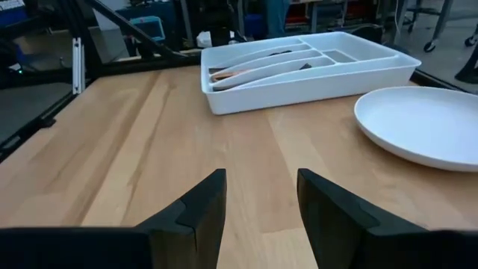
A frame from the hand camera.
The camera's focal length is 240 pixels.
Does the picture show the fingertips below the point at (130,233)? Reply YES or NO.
NO.
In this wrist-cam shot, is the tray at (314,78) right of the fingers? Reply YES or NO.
YES
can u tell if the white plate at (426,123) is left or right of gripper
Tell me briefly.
Hmm, right.
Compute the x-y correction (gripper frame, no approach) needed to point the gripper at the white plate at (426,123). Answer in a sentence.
Move the gripper 9.8 inches to the right and 1.8 inches down.
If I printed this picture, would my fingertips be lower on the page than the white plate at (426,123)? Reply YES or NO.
YES.
